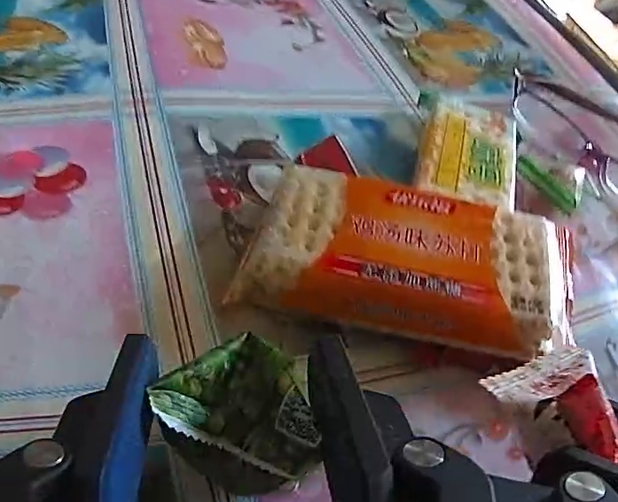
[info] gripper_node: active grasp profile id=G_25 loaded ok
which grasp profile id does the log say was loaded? the log says the grasp profile id is G_25.
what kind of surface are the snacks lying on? they're on a table covered with a colorful patterned tablecloth.
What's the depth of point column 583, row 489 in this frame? 7.2 cm.
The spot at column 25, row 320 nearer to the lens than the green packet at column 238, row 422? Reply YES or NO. NO.
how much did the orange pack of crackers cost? i can't tell the price from this photo.
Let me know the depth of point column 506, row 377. 14.5 cm.
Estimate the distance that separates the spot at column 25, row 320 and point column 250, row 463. 9.2 cm.
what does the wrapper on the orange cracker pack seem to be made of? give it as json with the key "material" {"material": "plastic"}
